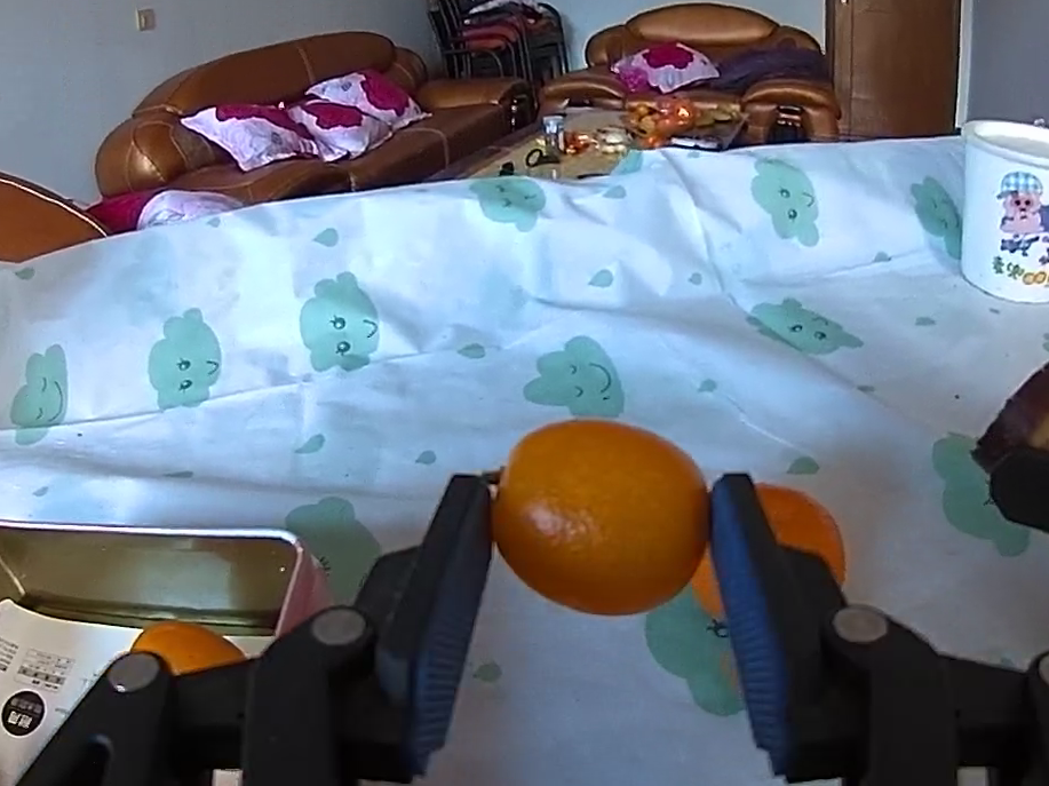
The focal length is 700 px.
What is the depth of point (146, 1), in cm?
220.5
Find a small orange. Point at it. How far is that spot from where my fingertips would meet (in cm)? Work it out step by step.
Where the fingertips would meet: at (598, 499), depth ≈ 13.1 cm
Small orange: at (596, 507), depth ≈ 10.9 cm
Forward = object depth - fingertip depth = 10.9 - 13.1 = -2.2 cm
Right of the fingertips ≈ 0.0 cm
Down from the fingertips ≈ -0.4 cm
Total distance = √(forward² + right² + down²) = √((-2.2)² + 0.0² + (-0.4)²) = 2.2 cm
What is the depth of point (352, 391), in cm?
31.8
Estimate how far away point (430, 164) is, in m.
2.715
